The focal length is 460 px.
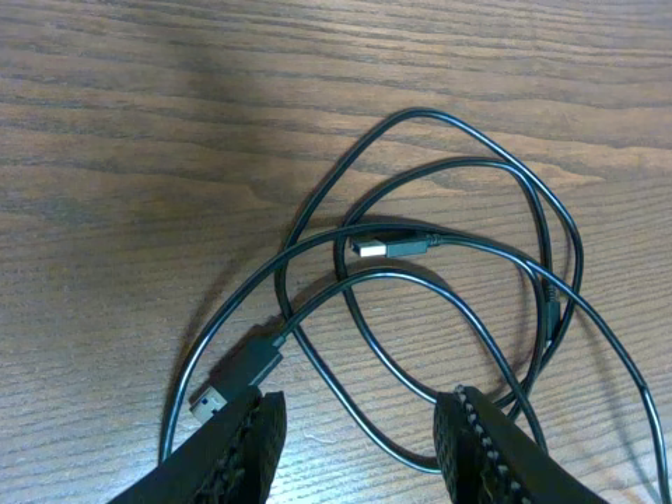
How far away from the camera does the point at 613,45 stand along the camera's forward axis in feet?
0.943

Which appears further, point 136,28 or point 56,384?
point 136,28

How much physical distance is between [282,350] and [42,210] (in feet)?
0.353

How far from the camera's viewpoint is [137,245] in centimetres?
18.6

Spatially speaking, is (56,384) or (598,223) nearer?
(56,384)

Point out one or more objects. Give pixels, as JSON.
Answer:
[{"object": "black cable", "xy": [394, 242]}]

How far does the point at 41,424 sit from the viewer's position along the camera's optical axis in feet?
0.552

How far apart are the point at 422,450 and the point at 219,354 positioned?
0.338ft

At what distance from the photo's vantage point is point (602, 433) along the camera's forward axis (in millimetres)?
240

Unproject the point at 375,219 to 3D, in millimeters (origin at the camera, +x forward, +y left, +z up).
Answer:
(219, -19, 16)

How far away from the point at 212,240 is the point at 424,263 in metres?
0.101

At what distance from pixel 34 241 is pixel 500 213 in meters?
0.213

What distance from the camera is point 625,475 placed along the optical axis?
0.241 meters

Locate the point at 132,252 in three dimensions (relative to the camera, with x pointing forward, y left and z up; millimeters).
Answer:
(185, 81, 0)

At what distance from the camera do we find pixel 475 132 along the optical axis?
0.785 ft

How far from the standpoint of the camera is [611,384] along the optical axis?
0.247m

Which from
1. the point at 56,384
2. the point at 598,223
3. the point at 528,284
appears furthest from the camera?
the point at 598,223

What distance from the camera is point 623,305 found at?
0.258 m
